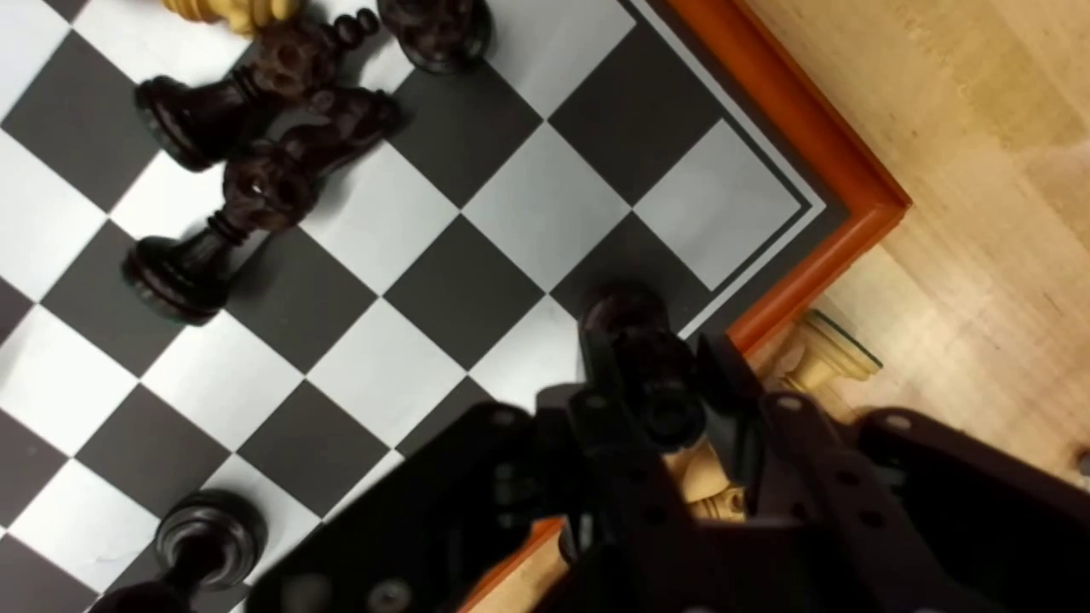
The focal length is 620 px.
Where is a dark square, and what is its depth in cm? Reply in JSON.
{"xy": [652, 254], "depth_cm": 21.1}
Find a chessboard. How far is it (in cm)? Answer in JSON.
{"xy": [794, 101], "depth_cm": 20.2}
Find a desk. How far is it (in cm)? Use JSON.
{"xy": [961, 282], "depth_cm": 23.7}
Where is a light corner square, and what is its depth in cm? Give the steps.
Location: (719, 204)
Endpoints: (671, 249), (761, 163)
Apparent size = sqrt((761 - 671)**2 + (249 - 163)**2) = 124 px
Physical size ~ 4.0 cm
Distance from the camera = focal length * physical size / apparent size = 620 * 4.0 / 124 = 20.0 cm
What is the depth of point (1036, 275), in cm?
23.8
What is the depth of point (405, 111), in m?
0.198
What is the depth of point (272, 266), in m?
0.210
